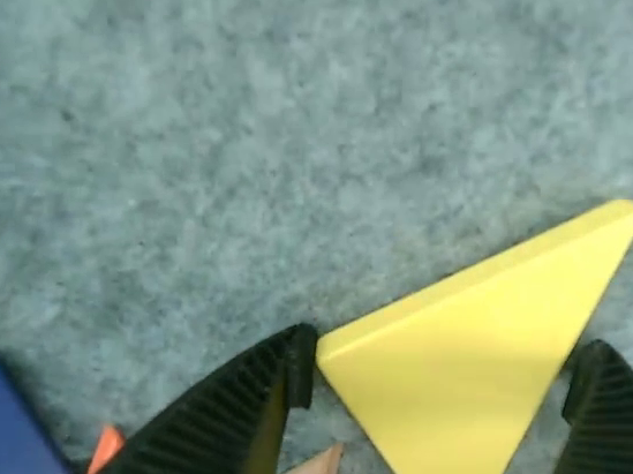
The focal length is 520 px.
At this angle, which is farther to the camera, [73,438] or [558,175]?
[73,438]

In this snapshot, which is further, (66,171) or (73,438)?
(73,438)

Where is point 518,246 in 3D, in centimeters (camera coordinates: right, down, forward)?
(4.0, 0.2, 10.0)

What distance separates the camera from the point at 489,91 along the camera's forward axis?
9.2 cm

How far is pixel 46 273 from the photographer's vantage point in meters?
0.114

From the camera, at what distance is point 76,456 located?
13.4 centimetres

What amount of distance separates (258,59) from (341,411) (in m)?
0.081

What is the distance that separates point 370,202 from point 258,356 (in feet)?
0.124

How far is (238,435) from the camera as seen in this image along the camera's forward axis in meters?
0.088

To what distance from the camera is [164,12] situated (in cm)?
9.1

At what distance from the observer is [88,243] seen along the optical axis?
0.360ft

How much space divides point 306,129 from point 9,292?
0.244 ft

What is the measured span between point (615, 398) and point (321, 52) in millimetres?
81

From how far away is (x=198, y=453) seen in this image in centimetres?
8.4

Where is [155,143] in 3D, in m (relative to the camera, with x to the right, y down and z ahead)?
(-0.030, -0.018, 0.100)

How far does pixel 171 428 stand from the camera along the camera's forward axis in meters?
0.087

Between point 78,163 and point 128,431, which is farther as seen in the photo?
point 128,431

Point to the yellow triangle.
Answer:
[479,340]
